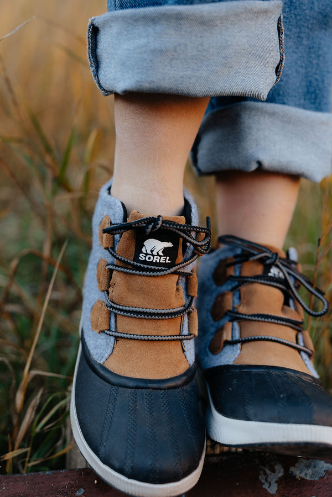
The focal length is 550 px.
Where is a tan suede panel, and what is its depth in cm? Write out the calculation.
Pixel: (149, 299)
Edges: (135, 211), (150, 378)
Apparent size = √((150 - 135)² + (378 - 211)²) = 168 px
Physical size ≈ 13.8 cm
Depth = focal length × physical size / apparent size = 550 × 13.8 / 168 = 45.2 cm
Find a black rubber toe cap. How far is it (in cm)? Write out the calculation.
Pixel: (141, 426)
Edges: (76, 395), (201, 455)
Apparent size = √((201 - 76)² + (455 - 395)²) = 139 px
Physical size ≈ 10.6 cm
Depth = focal length × physical size / apparent size = 550 × 10.6 / 139 = 41.9 cm
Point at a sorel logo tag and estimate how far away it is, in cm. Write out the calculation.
Pixel: (156, 249)
Edges: (135, 249), (178, 248)
Apparent size = √((178 - 135)² + (249 - 248)²) = 43 px
Physical size ≈ 3.6 cm
Depth = focal length × physical size / apparent size = 550 × 3.6 / 43 = 46.0 cm
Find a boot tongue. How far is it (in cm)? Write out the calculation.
Pixel: (151, 244)
Edges: (119, 242), (181, 246)
Apparent size = √((181 - 119)² + (246 - 242)²) = 62 px
Physical size ≈ 5.1 cm
Depth = focal length × physical size / apparent size = 550 × 5.1 / 62 = 45.2 cm
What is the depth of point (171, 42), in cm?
40.1
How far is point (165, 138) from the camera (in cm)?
44.3
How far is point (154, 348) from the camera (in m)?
0.447
